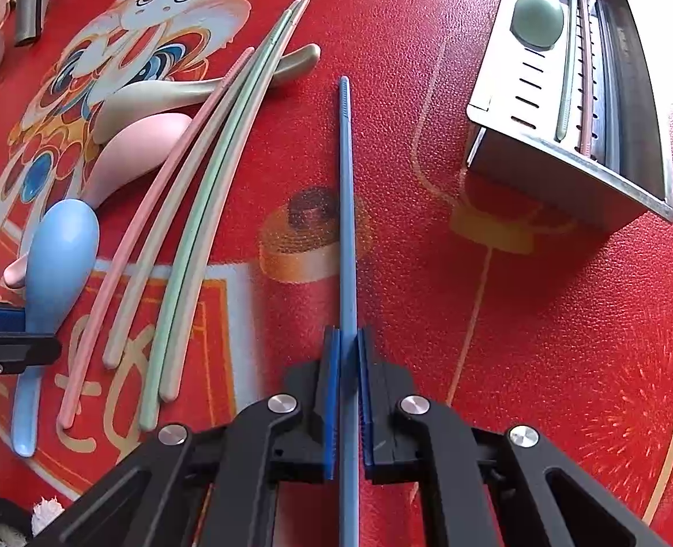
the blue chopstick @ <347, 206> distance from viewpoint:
6 inches
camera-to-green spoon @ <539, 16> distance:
6 inches
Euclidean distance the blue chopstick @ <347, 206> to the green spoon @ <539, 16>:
7 inches
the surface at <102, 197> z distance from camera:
6 inches
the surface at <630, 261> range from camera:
5 inches
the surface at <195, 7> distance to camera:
8 inches
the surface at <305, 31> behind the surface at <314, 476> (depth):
4 inches
